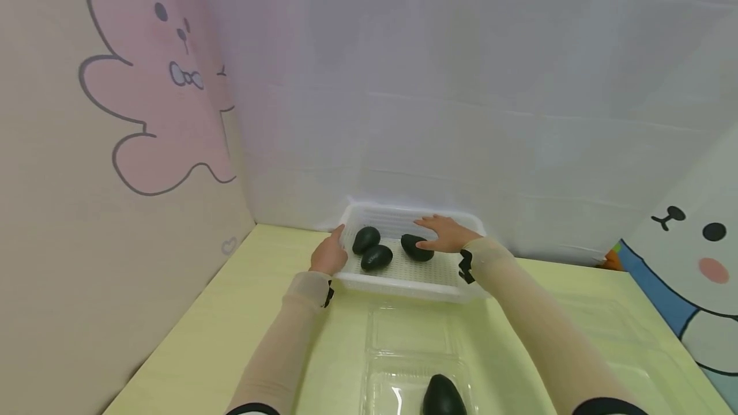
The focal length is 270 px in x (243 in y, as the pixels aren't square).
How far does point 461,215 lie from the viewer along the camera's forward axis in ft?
2.19

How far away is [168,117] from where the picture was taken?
45.0cm

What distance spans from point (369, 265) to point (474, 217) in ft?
0.93

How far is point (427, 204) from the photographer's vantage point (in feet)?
2.21

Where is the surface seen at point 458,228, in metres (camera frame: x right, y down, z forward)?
(0.167, 0.045, 0.526)

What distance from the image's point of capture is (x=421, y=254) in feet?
2.21

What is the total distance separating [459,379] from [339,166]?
53.4 centimetres

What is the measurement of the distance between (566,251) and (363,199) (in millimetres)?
545

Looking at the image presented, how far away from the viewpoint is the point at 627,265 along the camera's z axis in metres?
0.68

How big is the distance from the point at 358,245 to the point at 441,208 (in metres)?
0.23

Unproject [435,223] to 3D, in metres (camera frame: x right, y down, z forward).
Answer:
(0.135, 0.037, 0.572)

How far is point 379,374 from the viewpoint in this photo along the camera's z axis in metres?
0.48

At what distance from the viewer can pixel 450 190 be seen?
2.134 feet

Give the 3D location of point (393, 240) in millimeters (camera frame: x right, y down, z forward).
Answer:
(60, 96, 706)

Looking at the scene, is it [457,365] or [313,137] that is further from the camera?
[313,137]

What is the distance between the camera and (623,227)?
0.66m

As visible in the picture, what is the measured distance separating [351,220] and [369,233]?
0.06m

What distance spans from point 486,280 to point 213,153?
599 mm

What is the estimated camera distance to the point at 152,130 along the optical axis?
436 mm
